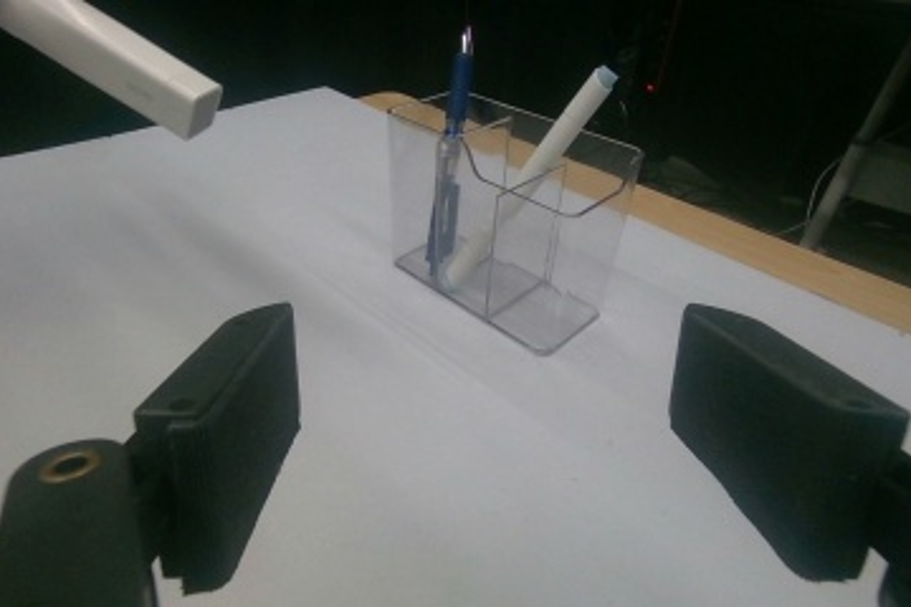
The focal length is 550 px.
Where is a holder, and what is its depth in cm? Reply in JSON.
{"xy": [537, 226], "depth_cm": 25.8}
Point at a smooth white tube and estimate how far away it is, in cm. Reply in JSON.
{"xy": [583, 107], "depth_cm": 27.3}
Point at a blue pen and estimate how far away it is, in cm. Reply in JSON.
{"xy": [446, 196], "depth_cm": 29.5}
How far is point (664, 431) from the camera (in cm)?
25.9
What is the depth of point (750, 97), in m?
1.663
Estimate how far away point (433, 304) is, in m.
0.332
